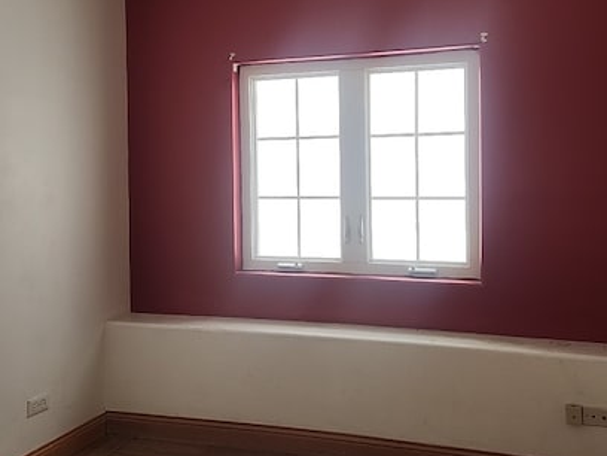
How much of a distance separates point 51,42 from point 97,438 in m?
1.96

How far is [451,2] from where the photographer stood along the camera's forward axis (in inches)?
111

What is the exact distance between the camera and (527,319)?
284cm

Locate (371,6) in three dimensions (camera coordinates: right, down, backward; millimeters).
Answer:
(326, -1064, -2955)

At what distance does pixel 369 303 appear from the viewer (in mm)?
3086

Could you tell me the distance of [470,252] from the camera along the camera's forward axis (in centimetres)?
295

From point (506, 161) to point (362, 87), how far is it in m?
0.79

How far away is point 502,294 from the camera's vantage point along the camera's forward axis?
2861 mm

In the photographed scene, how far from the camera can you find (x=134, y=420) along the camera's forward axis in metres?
3.34

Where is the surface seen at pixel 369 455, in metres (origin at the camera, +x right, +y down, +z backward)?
(0.30, 1.03, -2.92)

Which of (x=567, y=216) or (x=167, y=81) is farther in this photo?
(x=167, y=81)

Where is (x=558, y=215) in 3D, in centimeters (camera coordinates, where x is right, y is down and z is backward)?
(114, -6, -275)

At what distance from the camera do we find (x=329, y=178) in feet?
10.5

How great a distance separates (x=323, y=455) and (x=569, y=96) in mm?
1978

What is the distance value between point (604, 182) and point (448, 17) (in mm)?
1022

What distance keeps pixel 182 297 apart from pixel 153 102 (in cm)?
106

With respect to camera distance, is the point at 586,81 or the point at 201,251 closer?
the point at 586,81

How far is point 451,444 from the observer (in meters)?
2.79

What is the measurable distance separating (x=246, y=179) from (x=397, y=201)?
814mm

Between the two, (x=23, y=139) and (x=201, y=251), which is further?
(x=201, y=251)

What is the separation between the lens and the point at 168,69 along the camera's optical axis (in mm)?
3364
